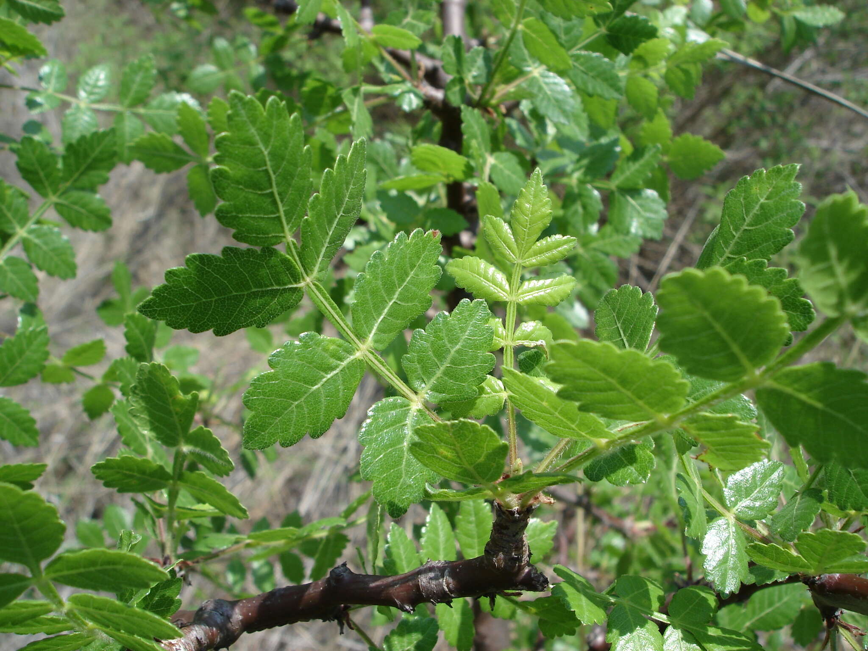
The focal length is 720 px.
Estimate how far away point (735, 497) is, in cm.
14.1
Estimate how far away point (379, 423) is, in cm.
12.5
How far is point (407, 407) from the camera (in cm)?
12.8
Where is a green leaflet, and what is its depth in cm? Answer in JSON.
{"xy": [226, 290], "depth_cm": 12.0}
